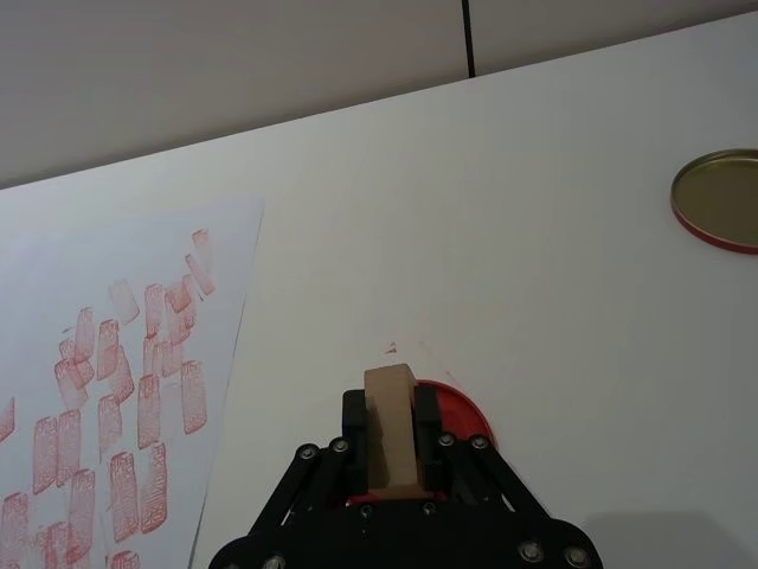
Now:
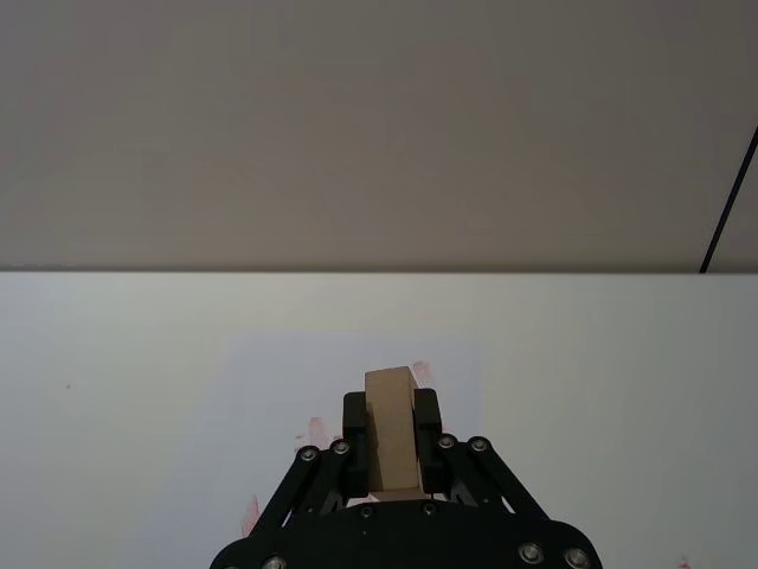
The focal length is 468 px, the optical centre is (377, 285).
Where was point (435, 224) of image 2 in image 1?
[169, 62]
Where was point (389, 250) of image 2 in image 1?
[142, 108]
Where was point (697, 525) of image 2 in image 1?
[415, 294]
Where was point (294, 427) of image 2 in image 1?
[45, 305]
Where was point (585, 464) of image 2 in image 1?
[320, 266]
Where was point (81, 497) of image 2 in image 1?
out of view
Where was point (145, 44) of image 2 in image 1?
out of view
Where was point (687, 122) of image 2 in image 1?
out of view
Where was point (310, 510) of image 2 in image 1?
on the gripper
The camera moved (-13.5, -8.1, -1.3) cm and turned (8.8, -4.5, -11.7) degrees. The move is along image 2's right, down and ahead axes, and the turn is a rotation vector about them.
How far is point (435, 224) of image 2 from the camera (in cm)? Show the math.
Same point in image 1: (169, 62)
Lens distortion: small
With the camera's turn undone = (169, 62) rotated by (-8.8, 4.5, 11.7) degrees = (260, 119)
Disparity in x = 260 - 435 = -175 px
Pixels from centre = 260 - 377 = -117 px
Depth = (focal length * move right - pixels from centre * move ahead) / disparity = (468 * (-13.5) - (-117) * (-1.3)) / (-175) = (-6318 - 152.1) / (-175) = -6470.1 / (-175) = 37.0 cm
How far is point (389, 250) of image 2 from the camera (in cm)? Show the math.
Same point in image 1: (142, 108)
Lens distortion: small
With the camera's turn undone = (142, 108) rotated by (-8.8, 4.5, 11.7) degrees = (226, 154)
Disparity in x = 226 - 389 = -163 px
Pixels from centre = 226 - 377 = -151 px
Depth = (focal length * move right - pixels from centre * move ahead) / disparity = (468 * (-13.5) - (-151) * (-1.3)) / (-163) = (-6318 - 196.3) / (-163) = -6514.3 / (-163) = 40.0 cm
